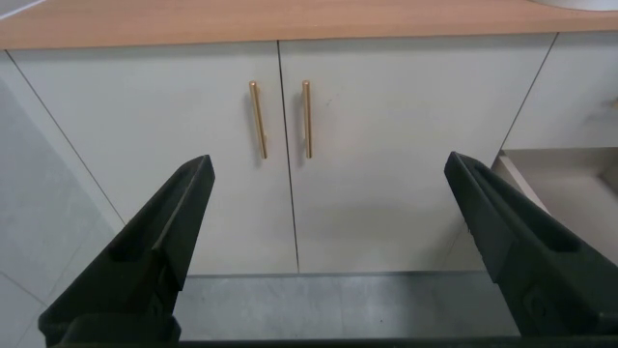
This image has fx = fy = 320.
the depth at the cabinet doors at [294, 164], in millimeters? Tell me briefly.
The distance between the lens and the cabinet doors at [294, 164] is 611 millimeters.
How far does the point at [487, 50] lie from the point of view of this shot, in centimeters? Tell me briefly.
From the lens, the point at [487, 50] is about 45.7 centimeters away.
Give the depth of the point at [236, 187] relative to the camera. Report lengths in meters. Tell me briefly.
In camera coordinates, the point at [236, 187] has a depth of 0.651 meters.
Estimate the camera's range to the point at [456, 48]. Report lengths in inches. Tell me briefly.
The point at [456, 48] appears at a camera distance of 17.9 inches.
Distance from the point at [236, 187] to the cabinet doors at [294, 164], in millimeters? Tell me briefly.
The straight-line distance between the cabinet doors at [294, 164] and the point at [236, 187] is 136 millimeters.
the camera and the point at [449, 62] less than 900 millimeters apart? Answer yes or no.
Yes
